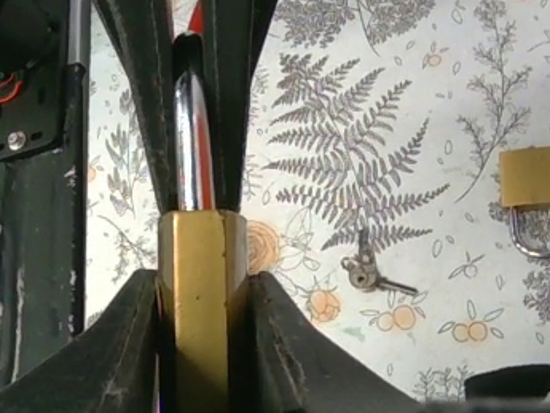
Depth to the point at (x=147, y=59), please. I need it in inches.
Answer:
approx. 4.6 inches
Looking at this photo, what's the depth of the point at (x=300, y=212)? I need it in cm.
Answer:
approx. 41.2 centimetres
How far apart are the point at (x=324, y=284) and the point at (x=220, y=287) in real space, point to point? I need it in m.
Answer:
approx. 0.280 metres
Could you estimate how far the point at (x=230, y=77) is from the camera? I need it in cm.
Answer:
approx. 12.1 centimetres
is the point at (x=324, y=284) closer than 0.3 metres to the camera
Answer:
no
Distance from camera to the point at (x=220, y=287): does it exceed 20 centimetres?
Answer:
no
